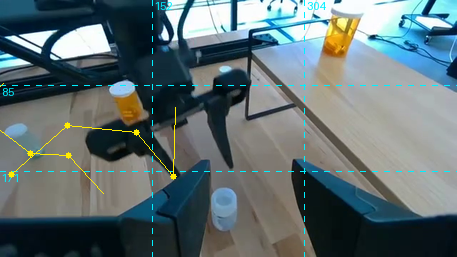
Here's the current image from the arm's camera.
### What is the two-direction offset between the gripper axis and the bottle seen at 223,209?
2cm to the left, then 13cm down

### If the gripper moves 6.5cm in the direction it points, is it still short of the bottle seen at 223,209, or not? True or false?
true

